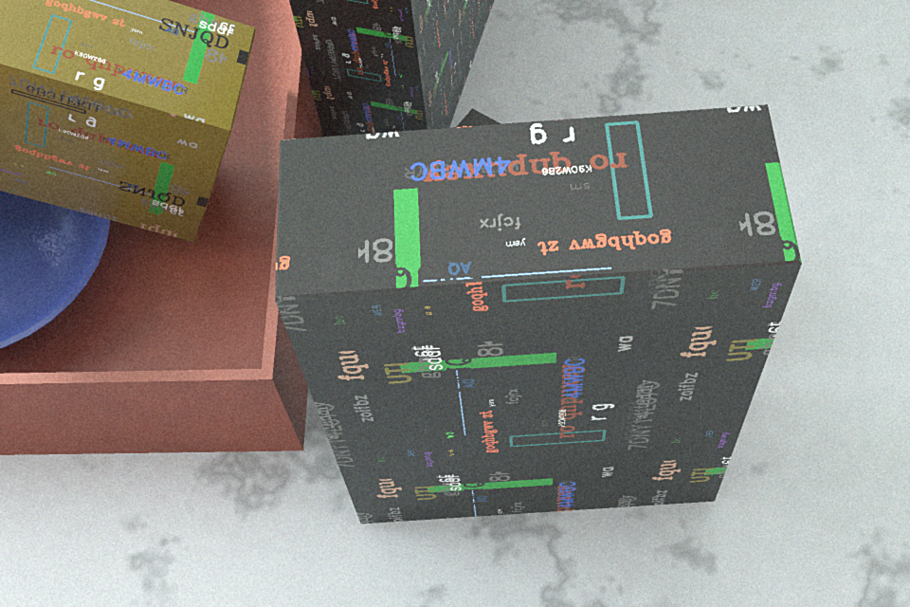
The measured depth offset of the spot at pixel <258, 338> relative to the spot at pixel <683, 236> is 8.6 in.
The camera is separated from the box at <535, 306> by 14.6 in.
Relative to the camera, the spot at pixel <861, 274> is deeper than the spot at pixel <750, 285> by 8.5 in.
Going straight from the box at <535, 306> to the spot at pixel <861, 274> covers 10.6 in.
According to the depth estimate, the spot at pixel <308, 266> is 14.3 in from the camera.
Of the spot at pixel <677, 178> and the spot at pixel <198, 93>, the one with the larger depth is the spot at pixel <198, 93>.
